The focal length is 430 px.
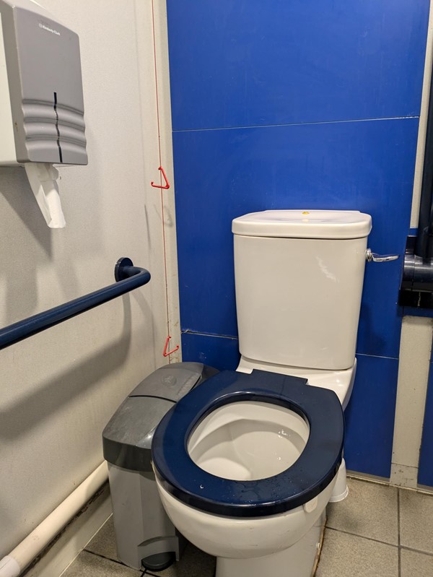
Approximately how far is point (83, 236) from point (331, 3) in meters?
0.90

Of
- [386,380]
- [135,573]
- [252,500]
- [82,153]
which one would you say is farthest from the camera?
[386,380]

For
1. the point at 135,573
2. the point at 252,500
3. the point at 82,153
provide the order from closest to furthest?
1. the point at 252,500
2. the point at 82,153
3. the point at 135,573

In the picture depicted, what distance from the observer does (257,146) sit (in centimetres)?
129

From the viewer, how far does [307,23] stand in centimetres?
117

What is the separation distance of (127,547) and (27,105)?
1059 mm

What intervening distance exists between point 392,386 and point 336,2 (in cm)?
109

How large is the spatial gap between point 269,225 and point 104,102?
1.78 ft

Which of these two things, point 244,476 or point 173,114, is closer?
point 244,476

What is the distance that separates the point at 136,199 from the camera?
131cm

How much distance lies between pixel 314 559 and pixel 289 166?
1.07 metres

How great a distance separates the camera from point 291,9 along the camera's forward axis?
1171 mm

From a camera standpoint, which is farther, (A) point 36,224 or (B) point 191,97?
(B) point 191,97

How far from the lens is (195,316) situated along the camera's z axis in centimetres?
151

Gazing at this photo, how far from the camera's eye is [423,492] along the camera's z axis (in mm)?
1336

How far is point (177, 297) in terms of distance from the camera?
5.04ft

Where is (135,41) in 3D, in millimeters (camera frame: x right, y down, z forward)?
(-237, -720, 1242)

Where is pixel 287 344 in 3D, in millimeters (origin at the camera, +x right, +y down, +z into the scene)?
(200, 156, 1197)

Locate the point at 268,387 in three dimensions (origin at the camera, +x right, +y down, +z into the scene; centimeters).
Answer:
(13, 25, 108)

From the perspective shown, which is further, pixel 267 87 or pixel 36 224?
pixel 267 87

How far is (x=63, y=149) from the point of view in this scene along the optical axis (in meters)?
0.83

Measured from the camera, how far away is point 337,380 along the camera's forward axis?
3.81ft

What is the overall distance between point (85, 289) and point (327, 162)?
2.51 feet
